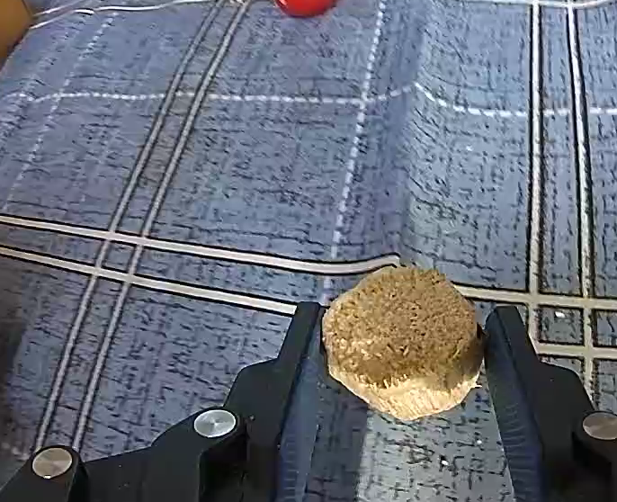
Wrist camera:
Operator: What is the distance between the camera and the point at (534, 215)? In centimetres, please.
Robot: 15.9
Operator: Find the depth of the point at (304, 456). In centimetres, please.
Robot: 9.0
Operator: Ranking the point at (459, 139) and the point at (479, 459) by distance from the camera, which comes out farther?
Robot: point at (459, 139)
